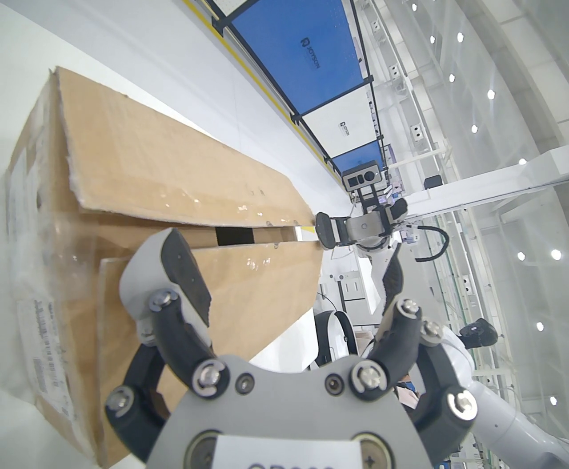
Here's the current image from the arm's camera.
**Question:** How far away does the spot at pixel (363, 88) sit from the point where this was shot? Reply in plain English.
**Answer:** The scene depth at the spot at pixel (363, 88) is 2.77 metres.

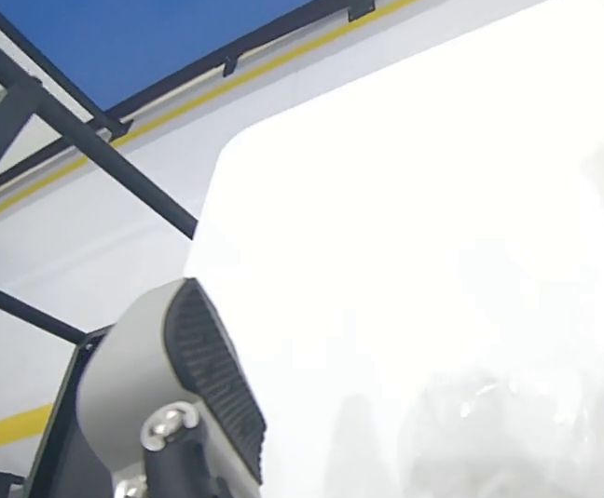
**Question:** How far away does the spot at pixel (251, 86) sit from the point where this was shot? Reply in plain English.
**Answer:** The scene depth at the spot at pixel (251, 86) is 2.32 metres.

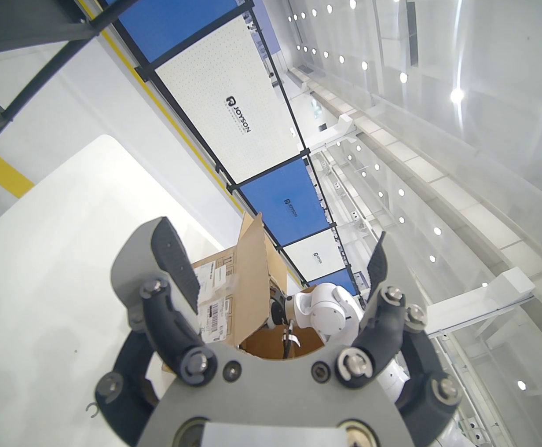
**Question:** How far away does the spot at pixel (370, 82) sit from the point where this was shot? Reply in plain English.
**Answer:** The scene depth at the spot at pixel (370, 82) is 5.80 metres.

